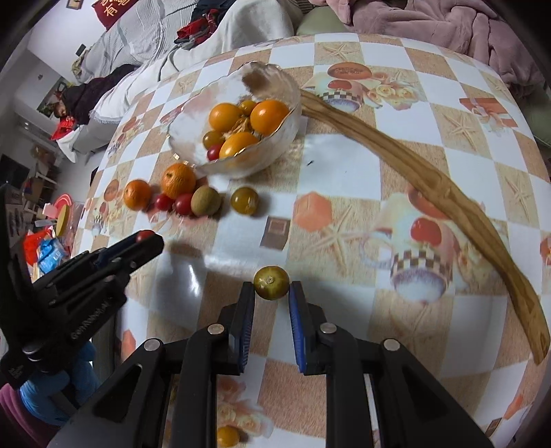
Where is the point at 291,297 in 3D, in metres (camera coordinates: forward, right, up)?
(0.109, 0.011, -0.033)

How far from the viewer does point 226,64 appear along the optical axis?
25.5 centimetres

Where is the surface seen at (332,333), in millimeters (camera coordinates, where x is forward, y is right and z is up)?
(72, 23, -37)

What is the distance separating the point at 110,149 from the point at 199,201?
380 mm

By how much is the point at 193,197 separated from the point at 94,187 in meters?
0.341

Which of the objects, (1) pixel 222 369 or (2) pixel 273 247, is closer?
(1) pixel 222 369

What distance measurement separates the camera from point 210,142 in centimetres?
18.6

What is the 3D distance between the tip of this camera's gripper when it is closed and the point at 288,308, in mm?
24

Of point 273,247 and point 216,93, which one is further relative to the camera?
point 216,93

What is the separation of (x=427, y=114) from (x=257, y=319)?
9.68 inches

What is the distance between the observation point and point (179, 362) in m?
0.060

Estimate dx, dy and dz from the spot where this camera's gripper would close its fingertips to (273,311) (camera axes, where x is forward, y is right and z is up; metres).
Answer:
(0.017, 0.001, -0.019)

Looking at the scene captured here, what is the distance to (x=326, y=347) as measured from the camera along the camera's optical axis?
0.070 m

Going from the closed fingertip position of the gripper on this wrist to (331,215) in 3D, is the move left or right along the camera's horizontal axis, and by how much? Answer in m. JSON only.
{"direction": "right", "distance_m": 0.044}

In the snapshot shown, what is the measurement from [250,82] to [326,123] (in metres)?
0.097

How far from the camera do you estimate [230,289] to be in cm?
16.1

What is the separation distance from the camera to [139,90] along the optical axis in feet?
2.403

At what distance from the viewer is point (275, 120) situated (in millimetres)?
158

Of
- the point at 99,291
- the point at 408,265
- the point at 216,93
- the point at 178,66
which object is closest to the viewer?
the point at 99,291

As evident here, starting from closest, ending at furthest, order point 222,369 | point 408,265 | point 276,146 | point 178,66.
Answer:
point 222,369, point 408,265, point 276,146, point 178,66

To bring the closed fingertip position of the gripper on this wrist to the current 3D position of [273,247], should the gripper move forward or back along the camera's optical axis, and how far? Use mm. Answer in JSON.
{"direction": "forward", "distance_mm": 30}

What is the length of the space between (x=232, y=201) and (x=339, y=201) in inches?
3.21

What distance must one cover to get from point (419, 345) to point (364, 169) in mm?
139

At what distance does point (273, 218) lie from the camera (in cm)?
16.5

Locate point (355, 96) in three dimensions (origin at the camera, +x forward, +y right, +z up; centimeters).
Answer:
(17.1, 8.8, 14.3)

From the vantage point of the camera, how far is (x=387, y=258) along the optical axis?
0.129m

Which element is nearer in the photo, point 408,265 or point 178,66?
point 408,265
